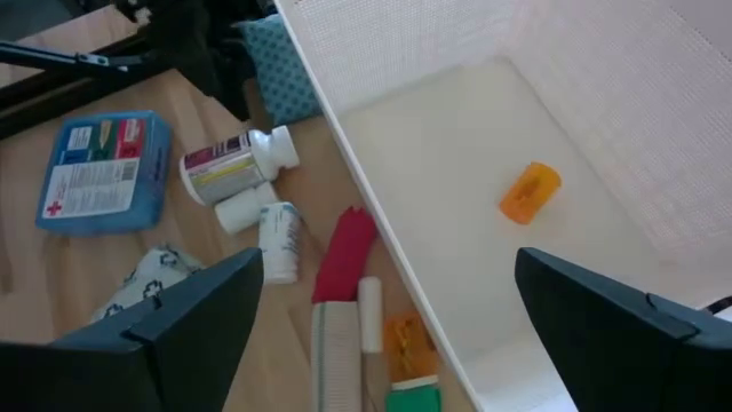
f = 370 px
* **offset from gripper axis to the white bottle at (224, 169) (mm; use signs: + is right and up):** (-170, -55)
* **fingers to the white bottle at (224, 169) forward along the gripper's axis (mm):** 317
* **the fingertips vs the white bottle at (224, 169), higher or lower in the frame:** lower
